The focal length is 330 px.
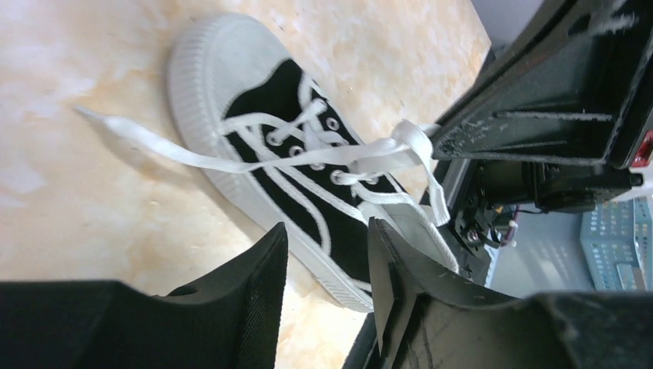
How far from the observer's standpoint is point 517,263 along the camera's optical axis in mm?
493

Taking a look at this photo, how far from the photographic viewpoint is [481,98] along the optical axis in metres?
0.159

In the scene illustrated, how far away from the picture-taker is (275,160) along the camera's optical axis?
199mm

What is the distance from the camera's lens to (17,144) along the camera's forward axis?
0.529ft

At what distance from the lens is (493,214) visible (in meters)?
0.451

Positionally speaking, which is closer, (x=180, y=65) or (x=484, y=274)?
(x=180, y=65)

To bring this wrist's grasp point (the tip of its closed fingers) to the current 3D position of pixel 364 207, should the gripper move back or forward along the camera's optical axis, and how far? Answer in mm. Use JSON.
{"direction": "forward", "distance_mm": 63}

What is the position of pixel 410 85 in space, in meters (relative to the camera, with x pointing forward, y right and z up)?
(0.382, 0.090, 0.114)

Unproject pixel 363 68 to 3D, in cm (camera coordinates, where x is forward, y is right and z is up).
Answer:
(33.2, 3.1, 11.7)

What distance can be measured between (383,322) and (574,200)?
33.0 cm

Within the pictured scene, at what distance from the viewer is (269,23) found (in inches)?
10.49

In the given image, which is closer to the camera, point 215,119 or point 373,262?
point 373,262

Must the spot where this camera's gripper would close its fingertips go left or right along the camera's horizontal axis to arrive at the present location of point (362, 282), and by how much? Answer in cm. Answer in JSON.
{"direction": "right", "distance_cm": 2.1}

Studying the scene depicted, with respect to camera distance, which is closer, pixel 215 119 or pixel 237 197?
pixel 215 119

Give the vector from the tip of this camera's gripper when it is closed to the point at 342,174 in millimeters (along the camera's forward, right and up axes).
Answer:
(51, 6, 25)

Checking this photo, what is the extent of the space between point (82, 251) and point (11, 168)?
5.1 cm

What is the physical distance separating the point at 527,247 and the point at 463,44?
32.8cm

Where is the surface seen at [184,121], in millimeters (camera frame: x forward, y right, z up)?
(196, -87, 38)

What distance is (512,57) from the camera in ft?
0.520

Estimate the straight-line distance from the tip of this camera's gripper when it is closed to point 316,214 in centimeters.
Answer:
5.7

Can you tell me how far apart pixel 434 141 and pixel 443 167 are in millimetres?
252

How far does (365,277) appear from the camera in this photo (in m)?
0.230

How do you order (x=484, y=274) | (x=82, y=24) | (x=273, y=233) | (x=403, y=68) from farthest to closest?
(x=484, y=274) > (x=403, y=68) > (x=82, y=24) > (x=273, y=233)

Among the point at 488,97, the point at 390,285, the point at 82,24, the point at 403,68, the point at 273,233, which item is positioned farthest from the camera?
the point at 403,68

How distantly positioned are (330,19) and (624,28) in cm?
23.5

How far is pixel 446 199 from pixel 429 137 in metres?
0.236

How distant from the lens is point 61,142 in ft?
0.565
